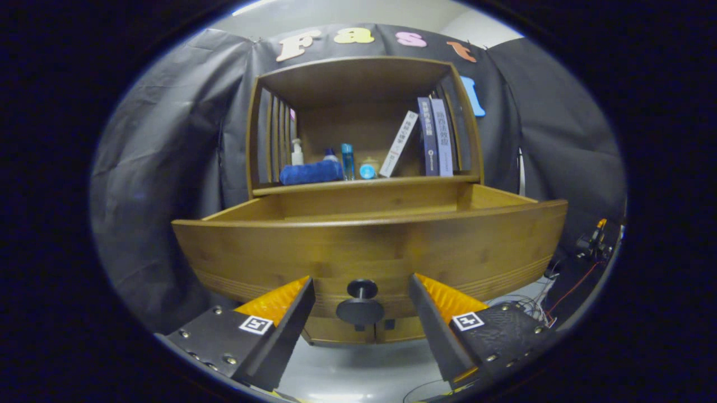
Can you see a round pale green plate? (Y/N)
N

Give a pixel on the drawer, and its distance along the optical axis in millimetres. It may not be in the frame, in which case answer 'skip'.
<369, 246>, 147 millimetres

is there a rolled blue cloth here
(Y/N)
Y

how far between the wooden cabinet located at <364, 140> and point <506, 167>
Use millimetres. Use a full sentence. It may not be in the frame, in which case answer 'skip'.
The real-world distance between the wooden cabinet located at <364, 140> and point <506, 167> is approximately 847 millimetres.

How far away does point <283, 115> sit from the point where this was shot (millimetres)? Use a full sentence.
The camera is separated from point <283, 115> by 538 millimetres.

